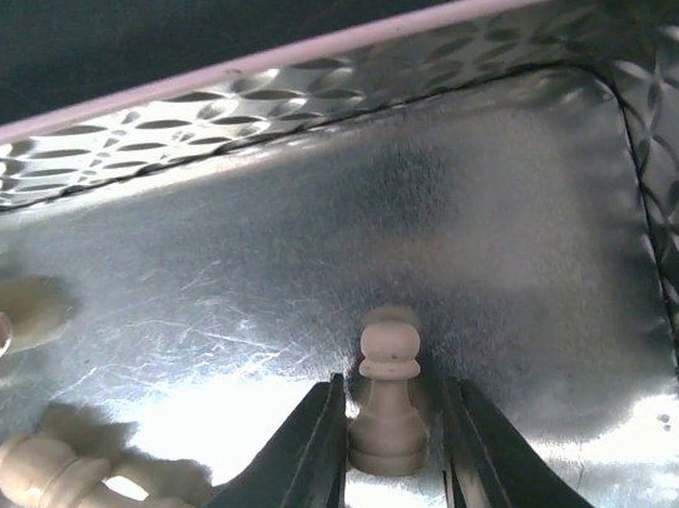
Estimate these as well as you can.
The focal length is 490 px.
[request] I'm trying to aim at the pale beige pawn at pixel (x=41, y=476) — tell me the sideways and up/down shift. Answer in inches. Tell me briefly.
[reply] Roughly 2.8 inches left and 0.6 inches down.
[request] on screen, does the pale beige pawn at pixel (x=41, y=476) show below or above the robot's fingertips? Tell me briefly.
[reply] The pale beige pawn at pixel (x=41, y=476) appears below the robot's fingertips in the camera image.
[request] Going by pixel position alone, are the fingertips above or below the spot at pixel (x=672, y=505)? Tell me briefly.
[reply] In the picture, the fingertips are above the spot at pixel (x=672, y=505).
